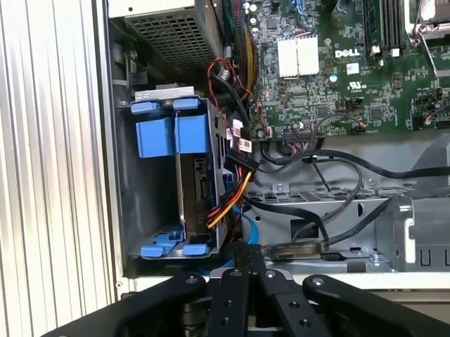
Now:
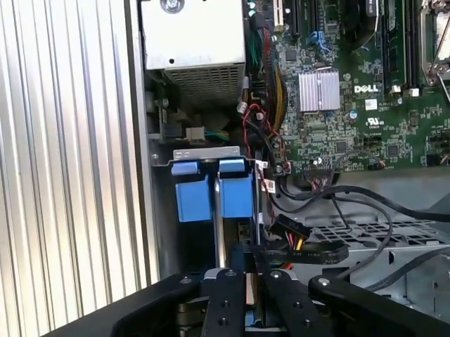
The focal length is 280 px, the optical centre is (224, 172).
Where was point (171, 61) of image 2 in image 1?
[130, 9]
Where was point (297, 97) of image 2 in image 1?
[277, 64]
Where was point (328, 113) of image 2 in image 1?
[308, 78]
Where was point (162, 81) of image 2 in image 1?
[132, 36]
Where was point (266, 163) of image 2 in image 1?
[240, 121]
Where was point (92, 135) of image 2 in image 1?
[91, 108]
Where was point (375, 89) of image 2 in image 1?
[356, 53]
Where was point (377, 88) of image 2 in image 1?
[359, 52]
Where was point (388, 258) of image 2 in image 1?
[357, 209]
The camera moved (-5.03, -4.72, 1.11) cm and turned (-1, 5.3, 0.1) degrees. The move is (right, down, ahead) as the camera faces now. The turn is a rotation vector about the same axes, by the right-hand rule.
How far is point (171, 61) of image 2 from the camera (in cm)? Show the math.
Match in image 1: (130, 9)
Lens distortion: small
Corrected for the turn = (130, 9) rotated by (1, -5.3, -0.1) degrees = (99, -4)
Disparity in x = 99 - 171 = -72 px
Pixels from centre = 99 - 224 = -125 px
Depth = (focal length × move right - pixels from centre × move ahead) / disparity = (280 × (-5.03) - (-125) × 1.11) / (-72) = (-1408.4 - (-138.75)) / (-72) = -1269.65 / (-72) = 17.6 cm
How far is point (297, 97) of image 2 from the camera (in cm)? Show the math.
Match in image 1: (277, 64)
Lens distortion: small
Corrected for the turn = (277, 64) rotated by (1, -5.3, -0.1) degrees = (251, 60)
Disparity in x = 251 - 297 = -46 px
Pixels from centre = 251 - 224 = 27 px
Depth = (focal length × move right - pixels from centre × move ahead) / disparity = (280 × (-5.03) - 27 × 1.11) / (-46) = (-1408.4 - 29.97) / (-46) = -1438.37 / (-46) = 31.3 cm
